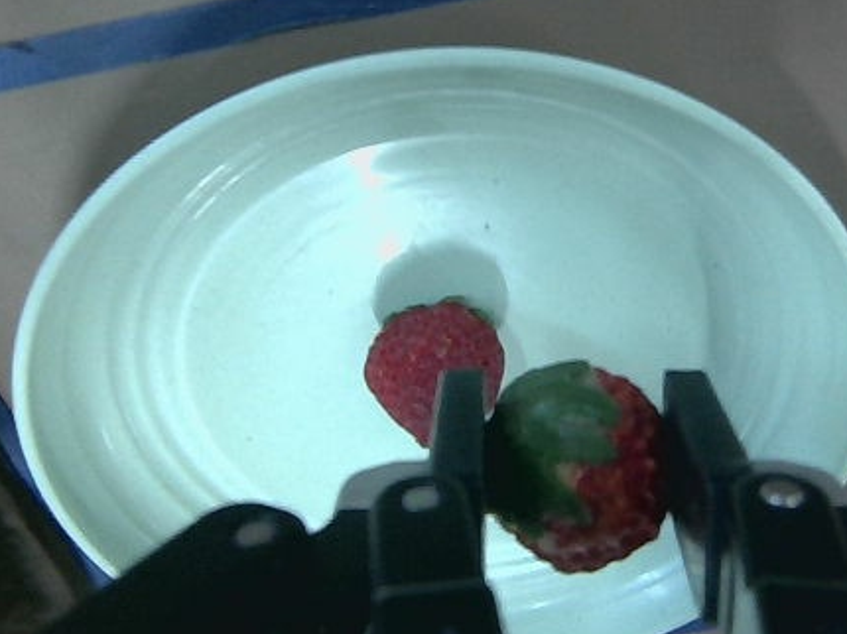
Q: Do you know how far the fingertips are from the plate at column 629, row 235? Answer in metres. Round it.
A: approximately 0.06 metres
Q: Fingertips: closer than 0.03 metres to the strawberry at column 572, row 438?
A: yes
